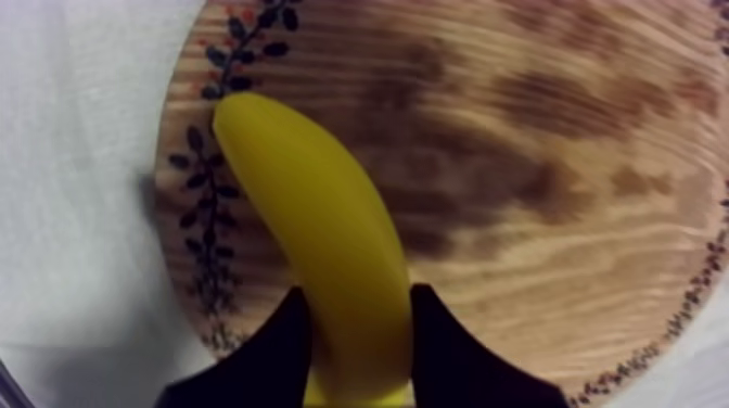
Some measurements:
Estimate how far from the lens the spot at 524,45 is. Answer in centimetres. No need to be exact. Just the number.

13

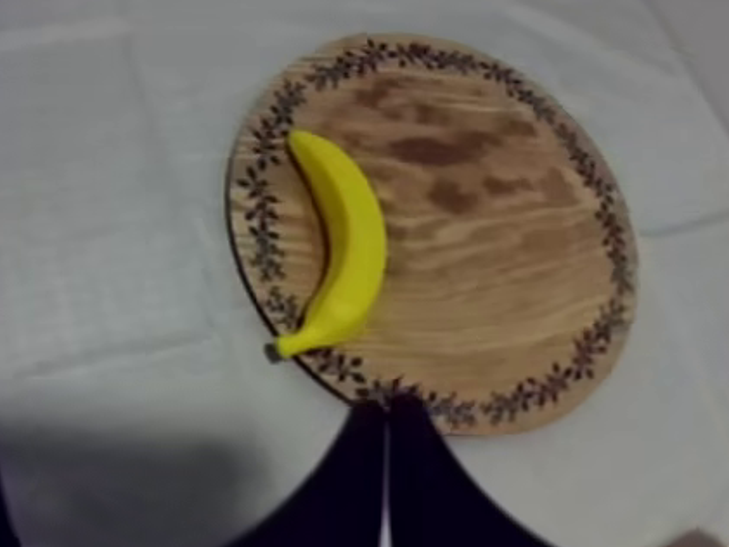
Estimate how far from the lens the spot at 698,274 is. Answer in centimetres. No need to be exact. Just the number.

51

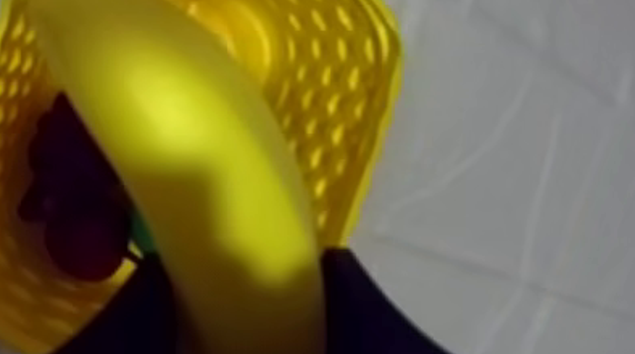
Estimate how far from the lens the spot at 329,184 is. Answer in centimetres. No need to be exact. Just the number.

31

